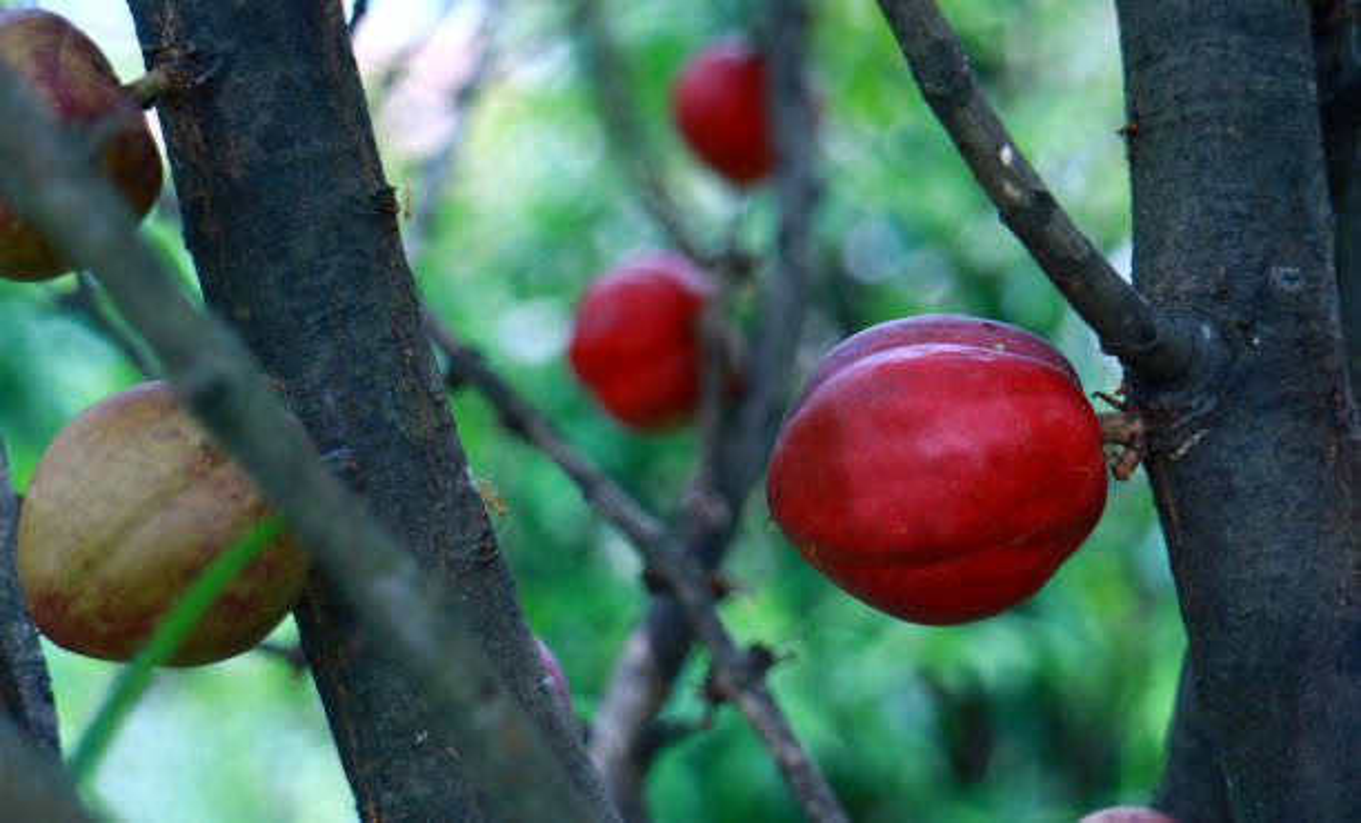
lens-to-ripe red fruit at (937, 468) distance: 347 millimetres
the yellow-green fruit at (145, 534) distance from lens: 318 millimetres
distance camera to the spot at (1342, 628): 339 millimetres
